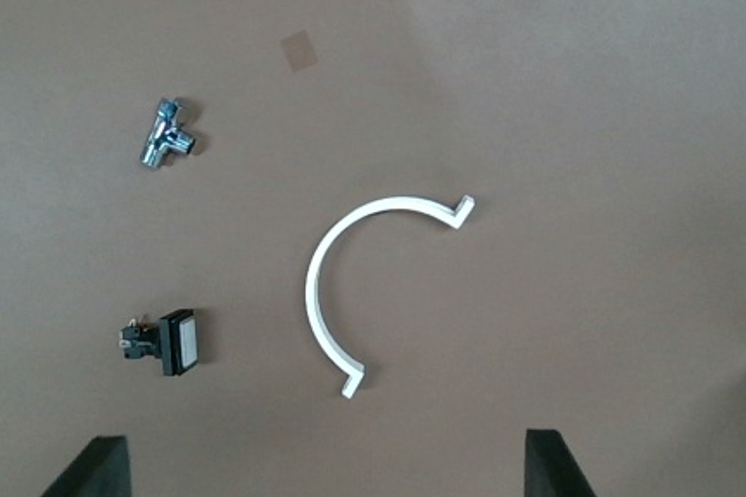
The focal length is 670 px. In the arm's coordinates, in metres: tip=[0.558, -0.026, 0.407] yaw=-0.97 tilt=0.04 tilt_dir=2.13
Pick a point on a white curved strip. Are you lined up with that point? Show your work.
White curved strip: at (389, 204)
Where the gripper would land: (380, 224)
Gap right in the picture ≈ 0.008 m
Gap up in the picture ≈ 0.017 m
Picture right, in the arm's axes = (cos(yaw), sin(yaw)) = (cos(-0.97), sin(-0.97)) = (0.565, -0.825)
Picture up, in the arm's axes = (-sin(yaw), cos(yaw)) = (0.825, 0.565)
Move = gap right × picture right + gap up × picture up = 0.008 × (0.565, -0.825) + 0.017 × (0.825, 0.565) = (0.019, 0.003) m
Target = tip + move = (0.558, -0.026) + (0.019, 0.003) = (0.577, -0.023) m
Distance to move = √(0.019² + 0.003²) = 0.019 m
Lined up (within 0.02 m)? 0.019 < 0.02, so yes
